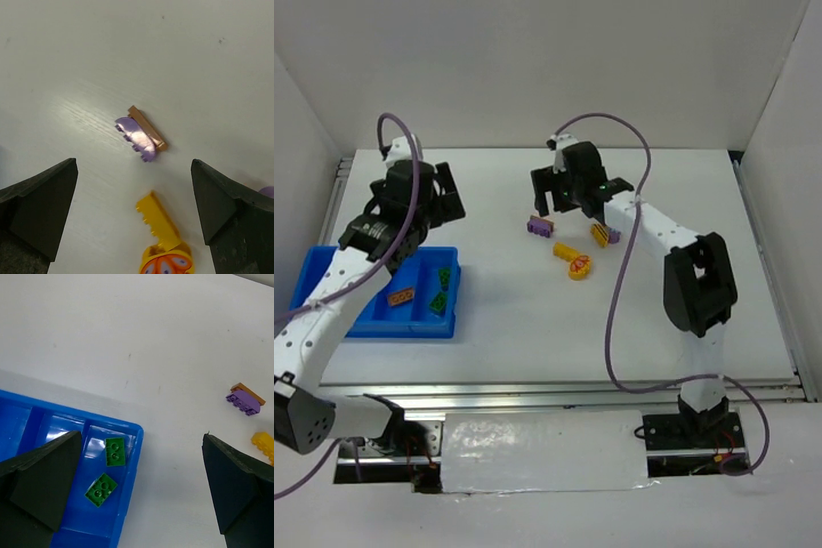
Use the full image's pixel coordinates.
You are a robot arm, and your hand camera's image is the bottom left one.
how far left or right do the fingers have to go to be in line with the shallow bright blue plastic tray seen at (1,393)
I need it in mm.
left: 203 mm
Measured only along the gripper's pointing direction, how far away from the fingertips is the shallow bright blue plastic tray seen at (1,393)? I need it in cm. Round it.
14 cm
